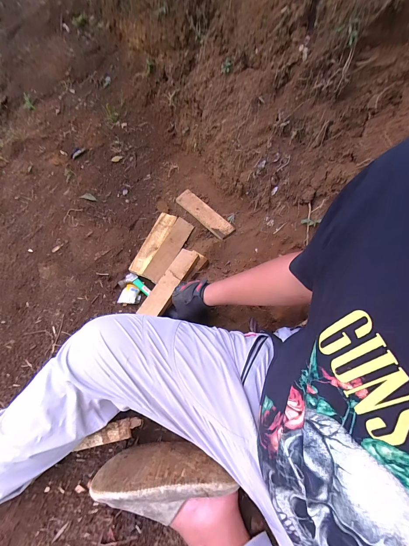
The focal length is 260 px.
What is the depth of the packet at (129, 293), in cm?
78.9
